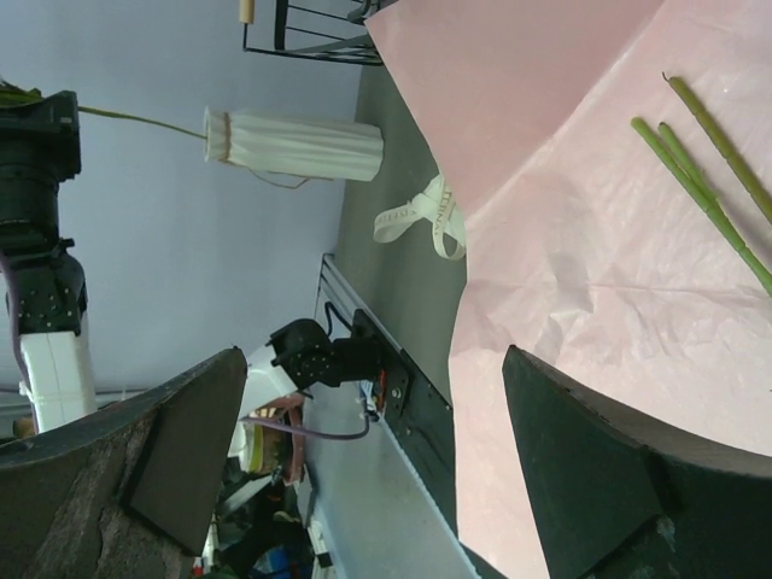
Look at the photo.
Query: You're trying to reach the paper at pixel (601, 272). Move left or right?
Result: Going by the photo, right.
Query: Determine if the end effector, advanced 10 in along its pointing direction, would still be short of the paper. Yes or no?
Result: no
